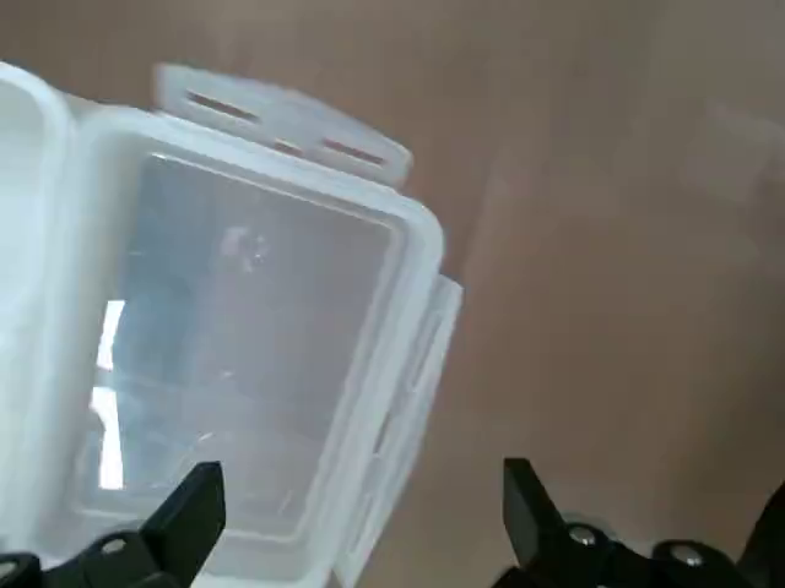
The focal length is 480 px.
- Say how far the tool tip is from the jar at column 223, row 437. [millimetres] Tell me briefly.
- There isn't a jar in this view.
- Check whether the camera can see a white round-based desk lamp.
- No
